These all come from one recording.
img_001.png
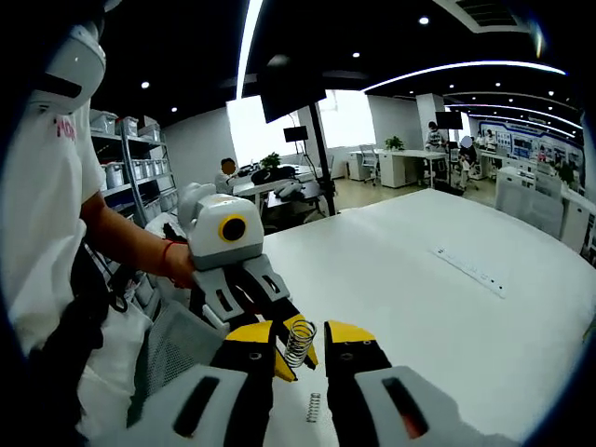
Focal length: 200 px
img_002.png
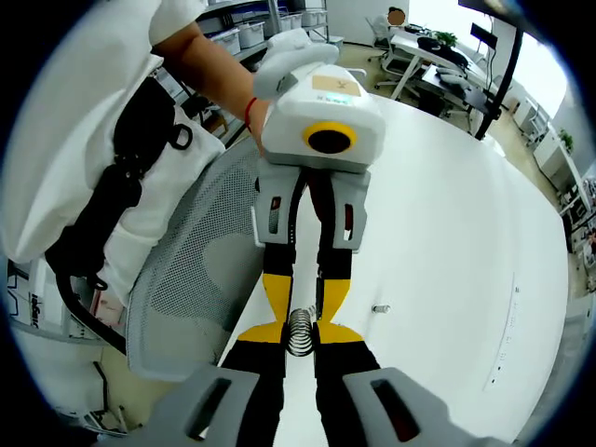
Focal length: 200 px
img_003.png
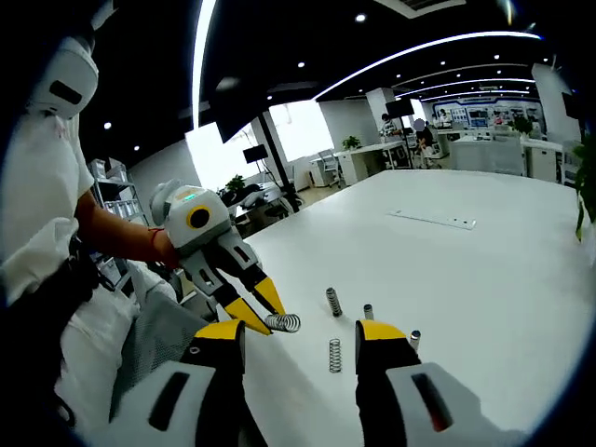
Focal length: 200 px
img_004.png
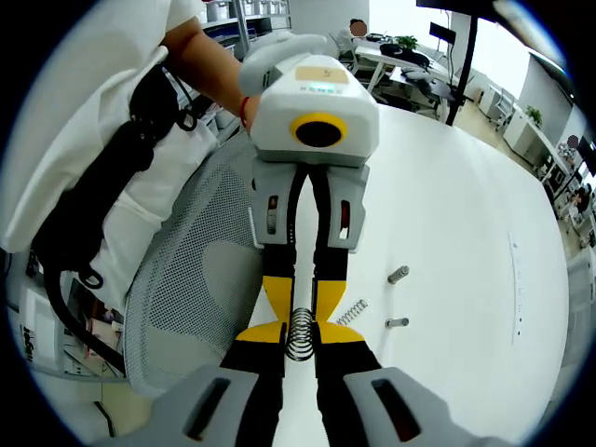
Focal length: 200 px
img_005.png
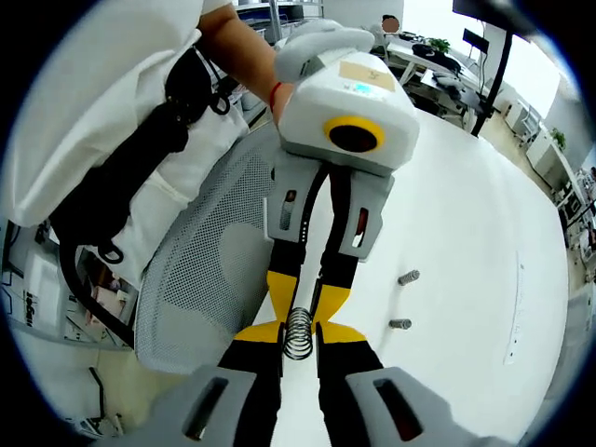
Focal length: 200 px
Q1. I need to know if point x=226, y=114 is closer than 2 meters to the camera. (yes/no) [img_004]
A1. Yes

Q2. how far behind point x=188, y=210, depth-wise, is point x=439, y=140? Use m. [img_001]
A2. It's 2.782 meters deeper.

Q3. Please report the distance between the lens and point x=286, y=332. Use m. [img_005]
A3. It's about 0.109 meters away.

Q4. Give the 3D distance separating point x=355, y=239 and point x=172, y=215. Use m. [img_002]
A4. approx 0.247 meters

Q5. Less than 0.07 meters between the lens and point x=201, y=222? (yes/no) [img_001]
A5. No

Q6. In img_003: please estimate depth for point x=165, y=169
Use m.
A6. About 3.599 meters from the camera.

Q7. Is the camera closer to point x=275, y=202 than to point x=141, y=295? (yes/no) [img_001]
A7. Yes

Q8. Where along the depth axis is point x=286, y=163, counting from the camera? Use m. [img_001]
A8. About 4.365 meters.

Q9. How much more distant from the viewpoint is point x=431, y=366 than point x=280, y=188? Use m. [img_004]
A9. Approximately 0.076 meters.

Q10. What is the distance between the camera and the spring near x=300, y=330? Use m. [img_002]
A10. About 0.107 meters.

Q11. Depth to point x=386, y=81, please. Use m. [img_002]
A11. Close to 1.676 meters.

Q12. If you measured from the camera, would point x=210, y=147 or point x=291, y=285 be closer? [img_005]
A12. point x=291, y=285

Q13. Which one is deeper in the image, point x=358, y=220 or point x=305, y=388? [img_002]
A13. I'd go with point x=305, y=388.

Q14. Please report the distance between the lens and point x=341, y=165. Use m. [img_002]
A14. Maybe 0.131 meters.

